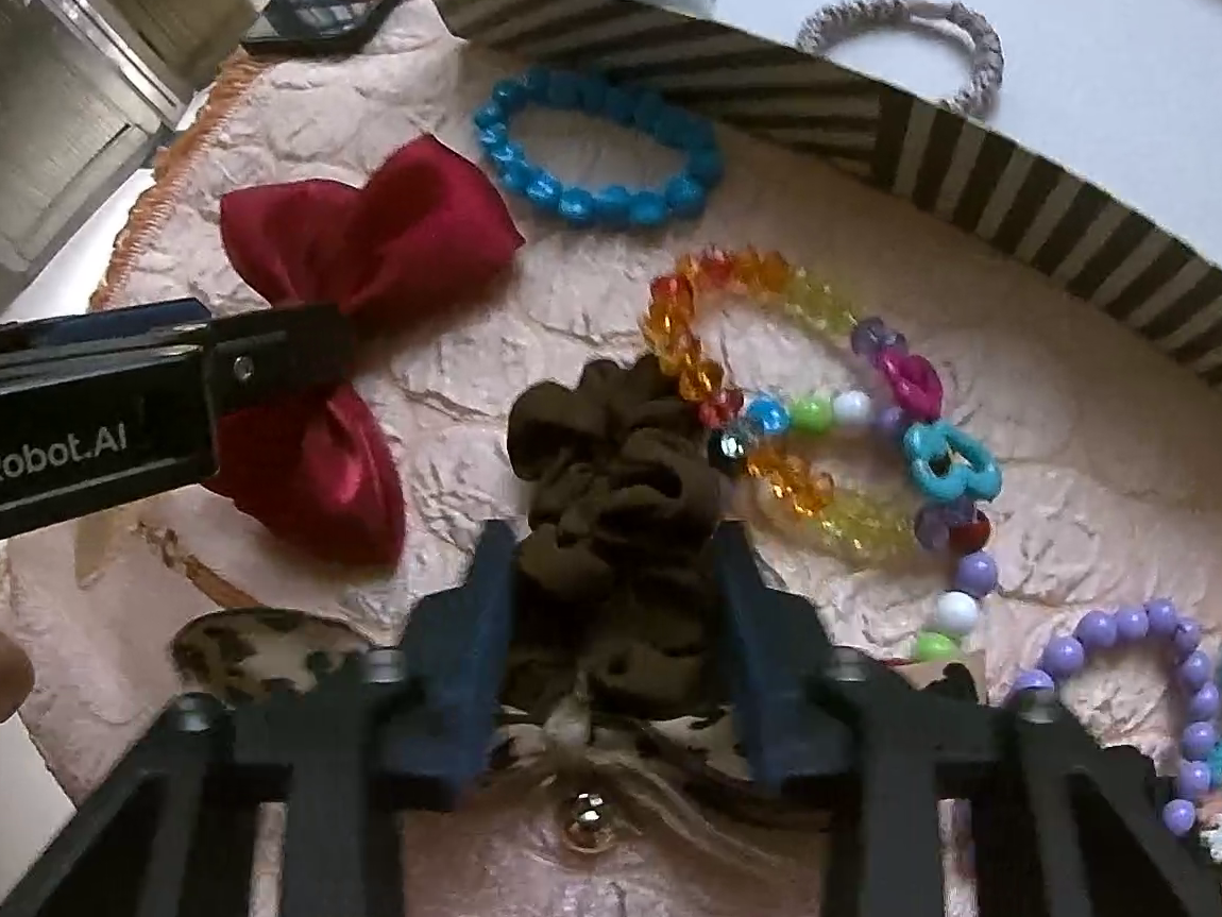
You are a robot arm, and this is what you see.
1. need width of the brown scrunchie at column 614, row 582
3.1cm
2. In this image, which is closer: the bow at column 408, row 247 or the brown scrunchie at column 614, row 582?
The brown scrunchie
